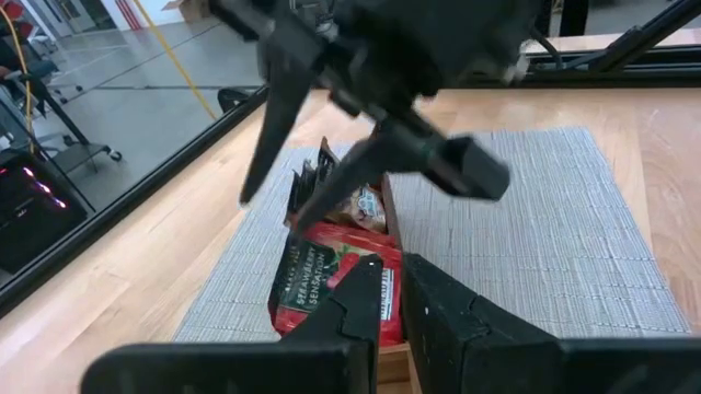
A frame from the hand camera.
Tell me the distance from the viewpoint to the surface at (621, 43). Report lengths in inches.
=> Somewhere near 15.8 inches.
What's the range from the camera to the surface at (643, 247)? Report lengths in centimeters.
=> Maybe 26.0 centimeters.
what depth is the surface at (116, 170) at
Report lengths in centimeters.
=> I'd say 268.2 centimeters.
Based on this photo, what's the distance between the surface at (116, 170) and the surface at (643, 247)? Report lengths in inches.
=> It's about 124.6 inches.
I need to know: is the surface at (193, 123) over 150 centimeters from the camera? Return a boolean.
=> true
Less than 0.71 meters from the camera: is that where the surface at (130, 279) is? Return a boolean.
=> true
